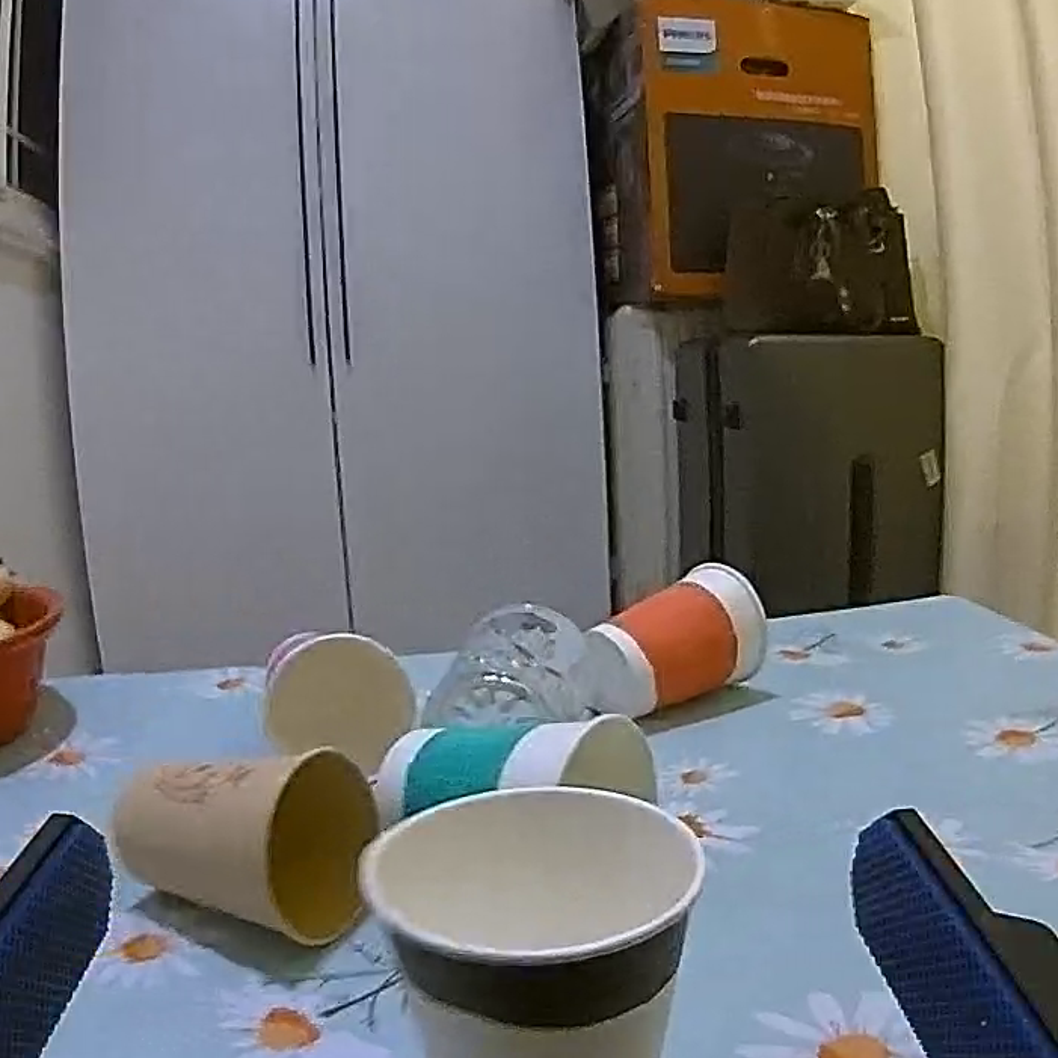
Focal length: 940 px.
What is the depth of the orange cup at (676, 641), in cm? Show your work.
True size ~ 6.3 cm
Endpoints: (657, 591), (699, 697)
Size in the image = sqrt((699 - 657)**2 + (697 - 591)**2) = 114 px
Distance = focal length * true size / size in the image = 940 * 6.3 / 114 = 51.9 cm
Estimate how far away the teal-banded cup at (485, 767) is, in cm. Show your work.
True size ~ 10.5 cm
Endpoints: (378, 777), (651, 754)
Size in the image = sqrt((651 - 378)**2 + (777 - 754)**2) = 274 px
Distance = focal length * true size / size in the image = 940 * 10.5 / 274 = 36.0 cm
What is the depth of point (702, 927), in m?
0.312
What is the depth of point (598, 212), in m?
1.692
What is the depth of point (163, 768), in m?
0.344
